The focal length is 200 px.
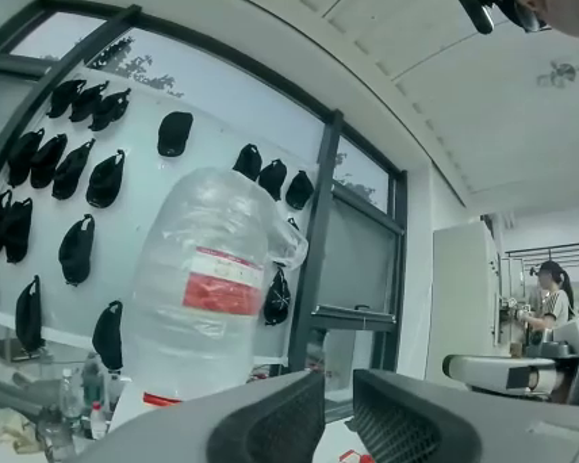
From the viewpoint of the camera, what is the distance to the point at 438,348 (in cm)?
101.4

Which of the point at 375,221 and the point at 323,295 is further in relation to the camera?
the point at 375,221

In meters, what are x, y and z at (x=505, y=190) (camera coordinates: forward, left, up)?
(1.755, -2.677, 0.698)

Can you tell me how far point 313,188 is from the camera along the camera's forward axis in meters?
1.275

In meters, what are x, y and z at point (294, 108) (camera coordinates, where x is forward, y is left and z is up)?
(1.451, -0.005, 0.896)

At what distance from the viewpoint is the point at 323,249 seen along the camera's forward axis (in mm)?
1166

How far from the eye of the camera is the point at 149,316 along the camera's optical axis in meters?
0.285

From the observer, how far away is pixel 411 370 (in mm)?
1084

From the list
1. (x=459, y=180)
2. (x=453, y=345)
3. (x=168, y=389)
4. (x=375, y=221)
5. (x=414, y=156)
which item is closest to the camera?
(x=168, y=389)

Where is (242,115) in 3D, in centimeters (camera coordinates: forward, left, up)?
(122.4, 29.8, 70.1)

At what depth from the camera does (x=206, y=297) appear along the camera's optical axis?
31.8cm

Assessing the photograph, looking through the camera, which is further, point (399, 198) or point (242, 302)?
point (399, 198)

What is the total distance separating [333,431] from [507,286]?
207.1 centimetres

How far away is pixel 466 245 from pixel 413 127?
1132 mm

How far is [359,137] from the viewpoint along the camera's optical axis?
1.680 m

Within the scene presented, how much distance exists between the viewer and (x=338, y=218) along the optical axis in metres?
1.327

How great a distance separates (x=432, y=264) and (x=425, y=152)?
3.700 feet

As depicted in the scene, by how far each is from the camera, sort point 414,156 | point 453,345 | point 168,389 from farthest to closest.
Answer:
point 414,156, point 453,345, point 168,389

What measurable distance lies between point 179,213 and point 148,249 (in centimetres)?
8.1

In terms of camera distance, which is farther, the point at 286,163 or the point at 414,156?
the point at 414,156

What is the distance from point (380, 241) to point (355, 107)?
1.082 metres

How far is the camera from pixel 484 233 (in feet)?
3.379

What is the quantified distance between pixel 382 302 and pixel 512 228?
6.839 m
